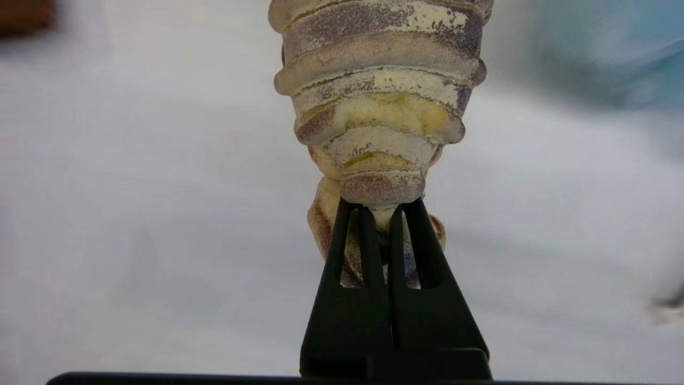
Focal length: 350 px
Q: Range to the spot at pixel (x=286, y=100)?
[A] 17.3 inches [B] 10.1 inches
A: [B]
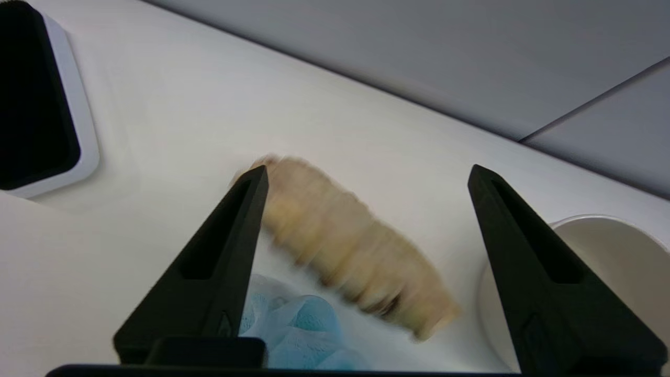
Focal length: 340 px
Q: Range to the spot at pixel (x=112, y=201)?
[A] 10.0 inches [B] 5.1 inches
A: [A]
